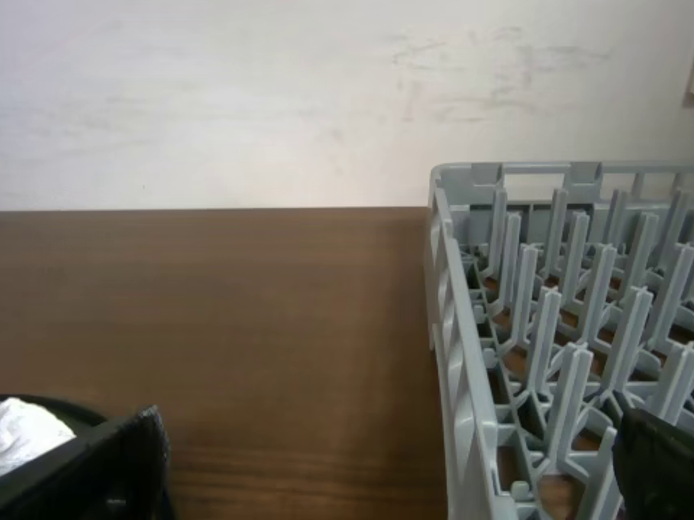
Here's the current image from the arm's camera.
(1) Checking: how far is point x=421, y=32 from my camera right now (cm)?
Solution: Point x=421, y=32 sits about 51.8 cm away.
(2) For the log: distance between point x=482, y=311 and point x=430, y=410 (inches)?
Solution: ~4.3 in
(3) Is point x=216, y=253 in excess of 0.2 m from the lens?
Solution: yes
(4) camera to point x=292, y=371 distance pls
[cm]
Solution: It's roughly 36.3 cm from the lens.
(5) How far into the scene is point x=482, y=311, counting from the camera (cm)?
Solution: Depth: 38.8 cm.
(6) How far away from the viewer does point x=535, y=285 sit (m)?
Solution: Roughly 0.424 m.
